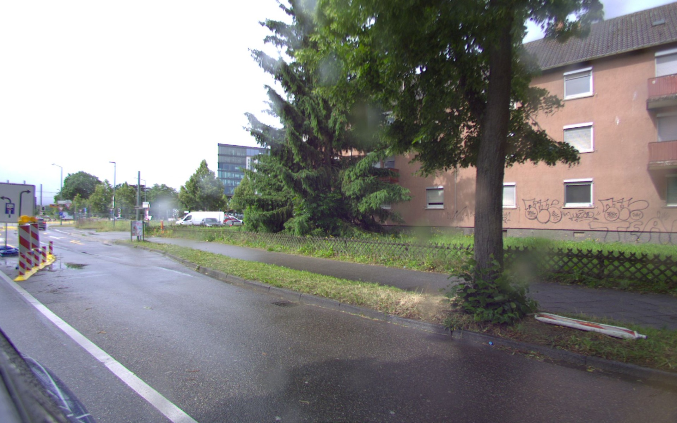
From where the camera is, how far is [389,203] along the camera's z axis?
18.9m

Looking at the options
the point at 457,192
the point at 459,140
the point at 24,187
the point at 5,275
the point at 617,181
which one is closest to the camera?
the point at 459,140

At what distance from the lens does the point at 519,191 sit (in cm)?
1969

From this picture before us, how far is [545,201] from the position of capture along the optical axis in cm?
1889

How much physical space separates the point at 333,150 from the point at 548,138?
15945mm

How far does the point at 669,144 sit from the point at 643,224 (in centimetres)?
361

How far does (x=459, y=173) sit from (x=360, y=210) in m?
8.07

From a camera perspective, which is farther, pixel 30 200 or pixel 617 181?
pixel 617 181

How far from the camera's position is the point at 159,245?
18.8 meters

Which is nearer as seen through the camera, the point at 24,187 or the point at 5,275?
the point at 5,275

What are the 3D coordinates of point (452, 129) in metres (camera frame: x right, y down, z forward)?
(1.89, -1.24, 5.56)

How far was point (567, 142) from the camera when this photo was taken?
5.88 m

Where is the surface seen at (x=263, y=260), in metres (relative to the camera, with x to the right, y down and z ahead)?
(-2.41, 1.70, 12.22)

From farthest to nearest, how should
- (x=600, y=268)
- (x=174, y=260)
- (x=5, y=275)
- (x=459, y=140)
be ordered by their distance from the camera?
(x=174, y=260) > (x=5, y=275) > (x=600, y=268) > (x=459, y=140)

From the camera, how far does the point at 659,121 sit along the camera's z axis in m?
16.1

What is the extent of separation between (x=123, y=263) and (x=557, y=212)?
65.9 feet

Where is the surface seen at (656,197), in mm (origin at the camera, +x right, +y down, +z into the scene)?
(14733, -559, 16051)

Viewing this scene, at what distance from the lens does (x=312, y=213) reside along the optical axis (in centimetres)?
1761

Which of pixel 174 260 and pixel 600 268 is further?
pixel 174 260

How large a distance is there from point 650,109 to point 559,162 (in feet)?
52.8

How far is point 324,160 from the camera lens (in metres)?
20.5

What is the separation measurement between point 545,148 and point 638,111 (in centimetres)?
1545

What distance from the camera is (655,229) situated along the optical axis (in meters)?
16.0
